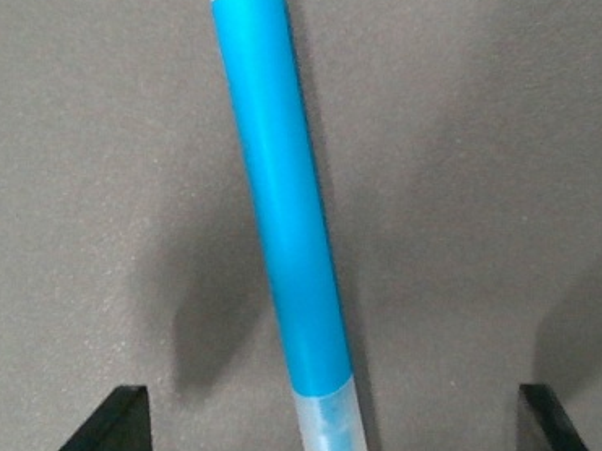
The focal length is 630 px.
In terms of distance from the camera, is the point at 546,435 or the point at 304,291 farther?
the point at 304,291

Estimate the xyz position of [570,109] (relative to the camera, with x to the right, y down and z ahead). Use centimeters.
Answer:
(6.3, -2.7, 13.9)

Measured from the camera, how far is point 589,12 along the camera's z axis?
13.4 centimetres

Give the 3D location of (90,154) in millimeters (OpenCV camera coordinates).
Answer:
(-50, -17, 155)

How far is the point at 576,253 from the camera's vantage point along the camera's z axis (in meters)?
0.15

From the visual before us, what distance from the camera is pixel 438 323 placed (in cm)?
15.5

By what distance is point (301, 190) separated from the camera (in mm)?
141

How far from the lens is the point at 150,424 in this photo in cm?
16.1

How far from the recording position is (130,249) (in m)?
0.16

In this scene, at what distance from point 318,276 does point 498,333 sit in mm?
48

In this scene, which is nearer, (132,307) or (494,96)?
(494,96)

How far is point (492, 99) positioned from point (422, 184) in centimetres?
2.6

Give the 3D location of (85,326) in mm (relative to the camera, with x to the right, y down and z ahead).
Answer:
(-54, 25, 165)

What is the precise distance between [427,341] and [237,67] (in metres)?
0.08

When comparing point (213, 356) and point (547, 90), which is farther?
point (213, 356)

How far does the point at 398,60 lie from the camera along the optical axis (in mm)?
142

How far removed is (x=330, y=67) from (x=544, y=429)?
0.09 meters

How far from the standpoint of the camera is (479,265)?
0.15 meters

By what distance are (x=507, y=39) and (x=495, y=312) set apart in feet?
0.21

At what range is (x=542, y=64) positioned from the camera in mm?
138

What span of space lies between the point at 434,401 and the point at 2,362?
4.36 inches
